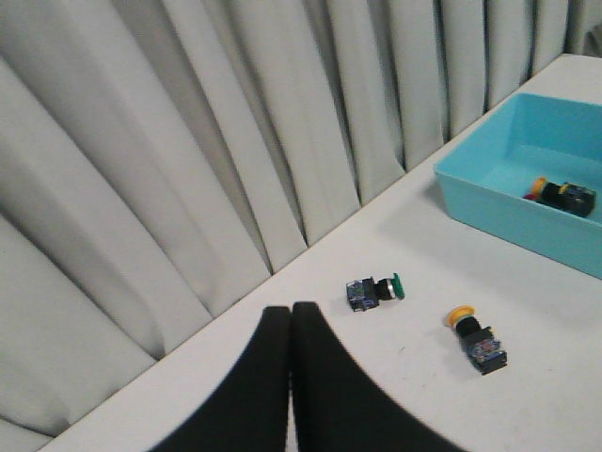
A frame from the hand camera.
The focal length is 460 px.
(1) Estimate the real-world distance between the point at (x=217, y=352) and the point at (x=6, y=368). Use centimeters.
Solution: around 26.5 centimeters
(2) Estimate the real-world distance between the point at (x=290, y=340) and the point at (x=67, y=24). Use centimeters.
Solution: around 43.2 centimeters
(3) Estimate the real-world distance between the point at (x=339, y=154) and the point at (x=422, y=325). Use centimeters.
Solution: around 27.7 centimeters
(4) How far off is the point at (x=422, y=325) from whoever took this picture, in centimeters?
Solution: around 61.7 centimeters
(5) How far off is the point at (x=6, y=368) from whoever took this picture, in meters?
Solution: around 0.544 meters
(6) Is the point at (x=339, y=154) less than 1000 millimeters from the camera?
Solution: yep
